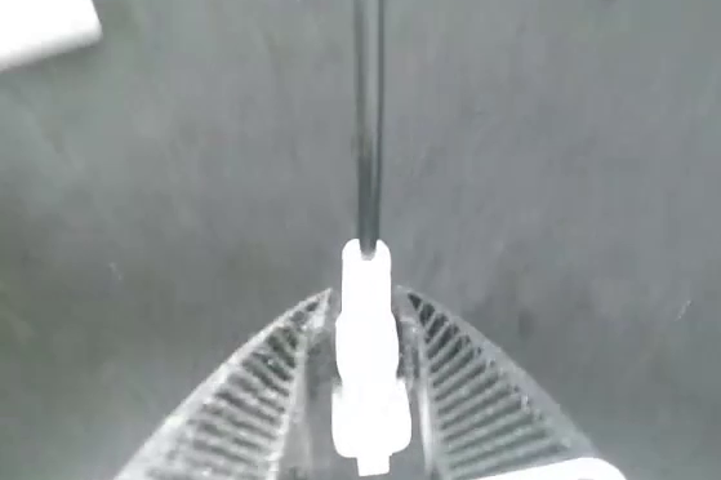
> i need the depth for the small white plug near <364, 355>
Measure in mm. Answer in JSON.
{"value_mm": 116}
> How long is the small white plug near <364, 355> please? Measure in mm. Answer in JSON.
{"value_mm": 45}
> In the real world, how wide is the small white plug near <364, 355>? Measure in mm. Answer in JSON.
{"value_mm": 13}
